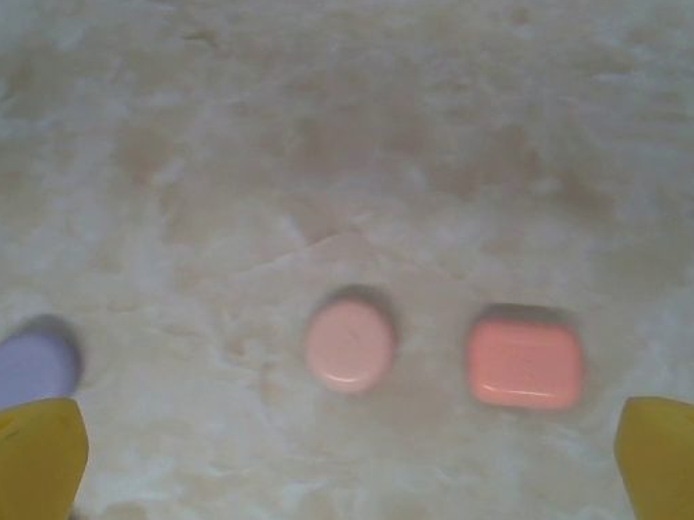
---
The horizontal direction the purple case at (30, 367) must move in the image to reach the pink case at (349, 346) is right.
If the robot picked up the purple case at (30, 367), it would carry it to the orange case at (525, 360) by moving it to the right in the frame.
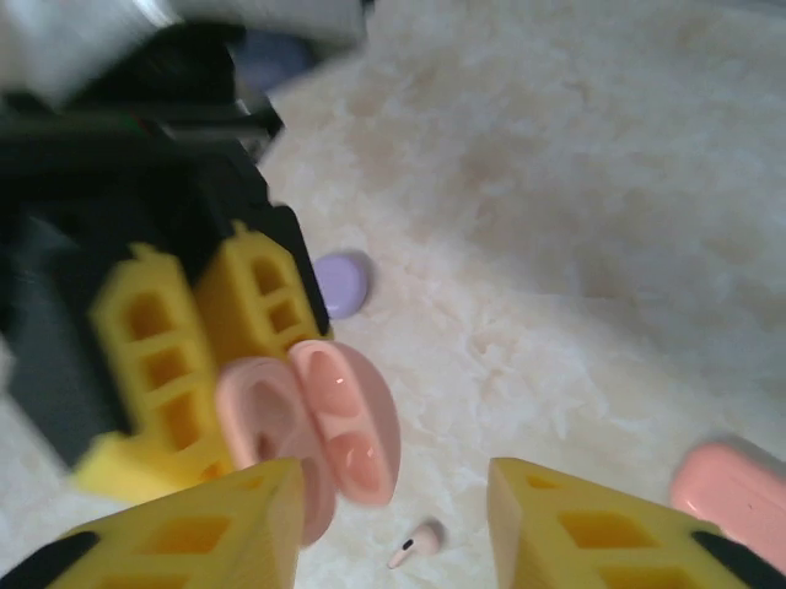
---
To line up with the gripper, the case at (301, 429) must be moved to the right in this image.
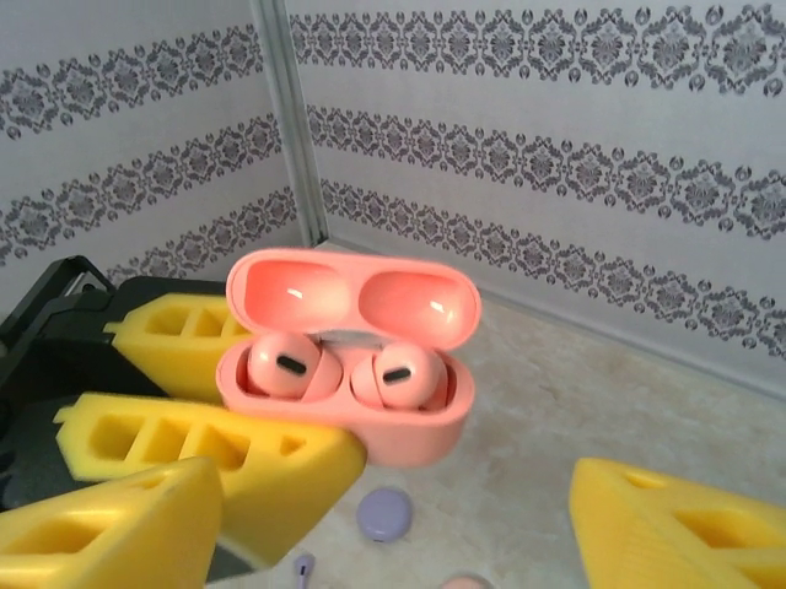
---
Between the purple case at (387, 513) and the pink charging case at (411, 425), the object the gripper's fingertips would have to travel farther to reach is the purple case.
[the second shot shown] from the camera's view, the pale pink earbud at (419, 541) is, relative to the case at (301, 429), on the right.
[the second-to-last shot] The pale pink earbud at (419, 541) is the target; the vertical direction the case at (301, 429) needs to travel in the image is down.
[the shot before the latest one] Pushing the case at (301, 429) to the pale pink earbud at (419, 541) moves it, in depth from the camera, farther
